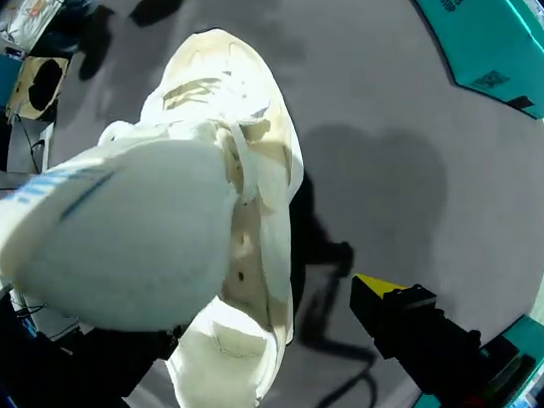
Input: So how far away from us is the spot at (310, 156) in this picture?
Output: The spot at (310, 156) sits about 17.4 centimeters away.
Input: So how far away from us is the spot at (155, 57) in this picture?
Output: The spot at (155, 57) sits about 18.4 centimeters away.
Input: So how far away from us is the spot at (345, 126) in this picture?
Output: The spot at (345, 126) sits about 16.9 centimeters away.
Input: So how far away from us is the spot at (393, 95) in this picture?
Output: The spot at (393, 95) sits about 16.1 centimeters away.
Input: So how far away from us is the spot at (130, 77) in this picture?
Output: The spot at (130, 77) sits about 18.9 centimeters away.
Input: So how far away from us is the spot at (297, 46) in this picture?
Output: The spot at (297, 46) sits about 16.9 centimeters away.
